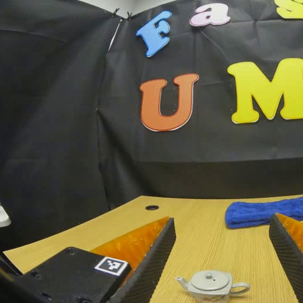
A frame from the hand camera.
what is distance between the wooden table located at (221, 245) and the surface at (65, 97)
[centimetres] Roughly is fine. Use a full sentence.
As the crow flies, the wooden table located at (221, 245) to the surface at (65, 97) is 94 centimetres.
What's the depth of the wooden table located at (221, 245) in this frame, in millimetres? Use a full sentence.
In camera coordinates, the wooden table located at (221, 245) has a depth of 361 millimetres.
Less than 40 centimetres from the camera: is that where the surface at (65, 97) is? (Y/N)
N.
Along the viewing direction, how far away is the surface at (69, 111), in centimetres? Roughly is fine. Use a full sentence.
From the viewpoint of this photo, the surface at (69, 111) is 88 centimetres away.
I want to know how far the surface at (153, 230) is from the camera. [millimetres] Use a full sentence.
Measured from the camera, the surface at (153, 230) is 134 millimetres away.
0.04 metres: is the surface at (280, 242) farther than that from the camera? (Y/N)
Y.
